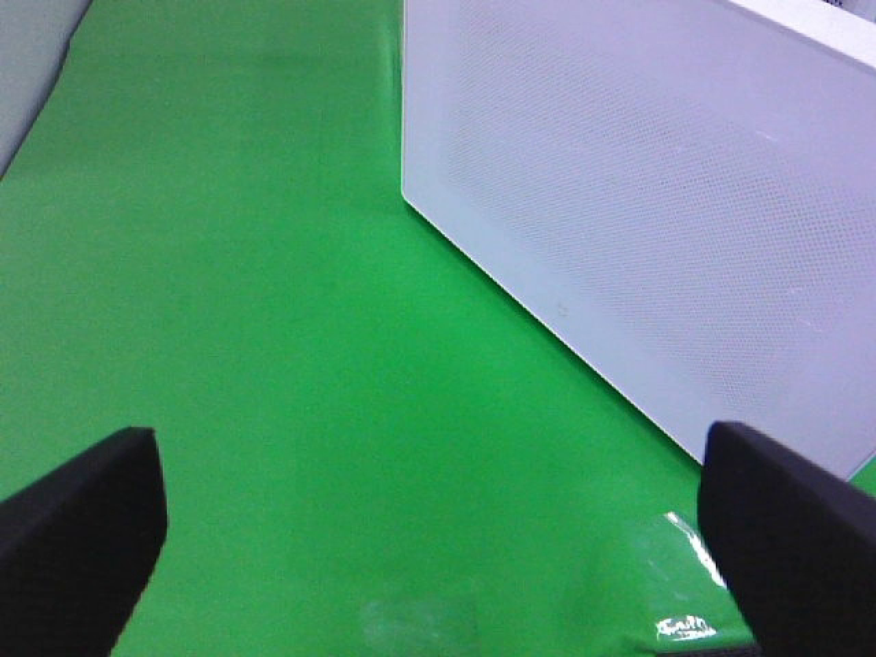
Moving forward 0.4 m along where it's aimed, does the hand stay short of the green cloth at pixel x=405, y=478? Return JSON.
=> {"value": false}
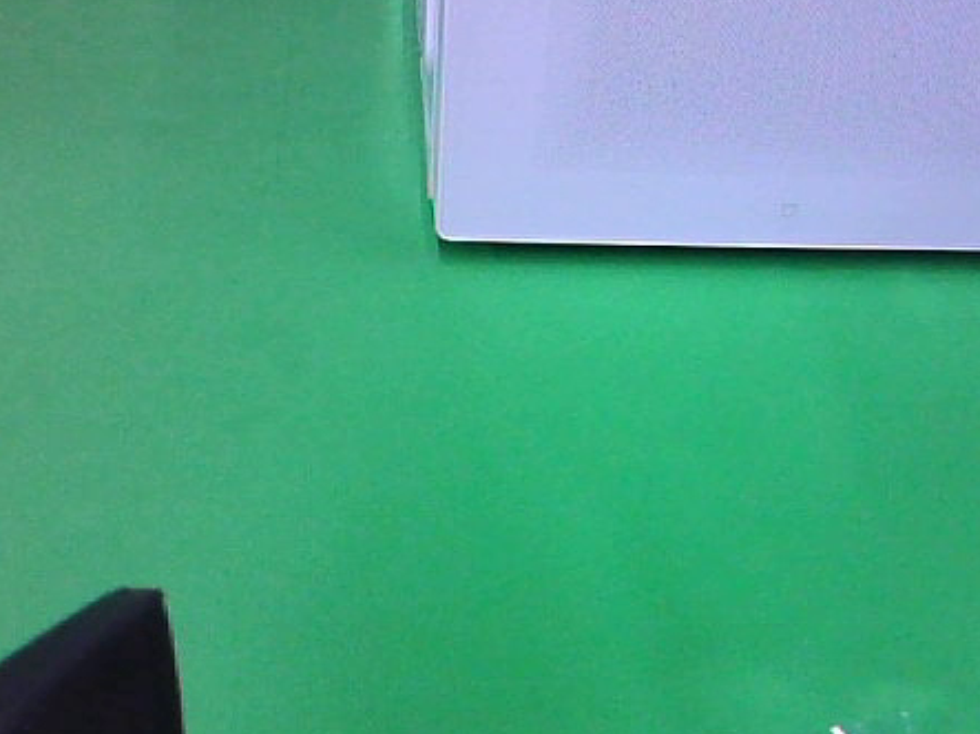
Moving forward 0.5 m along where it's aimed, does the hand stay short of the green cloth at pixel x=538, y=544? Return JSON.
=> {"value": false}
